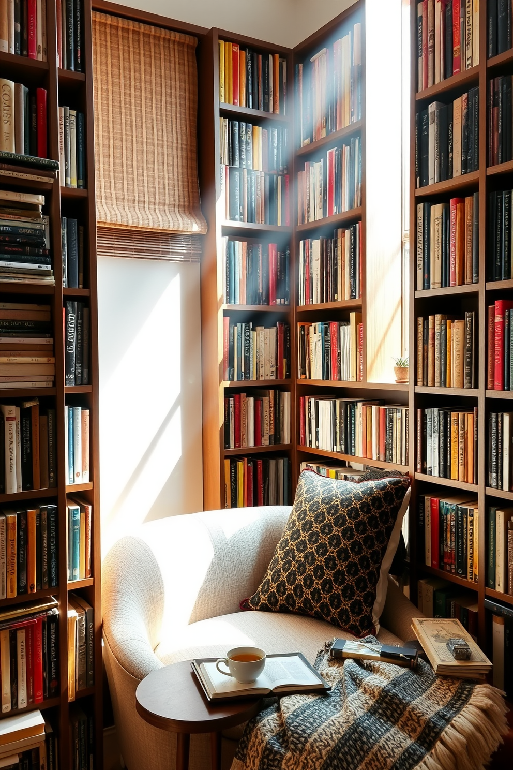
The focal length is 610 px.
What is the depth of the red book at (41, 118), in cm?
178.1
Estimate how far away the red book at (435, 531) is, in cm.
198.1
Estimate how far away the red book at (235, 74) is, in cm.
249.4
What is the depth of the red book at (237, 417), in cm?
254.7
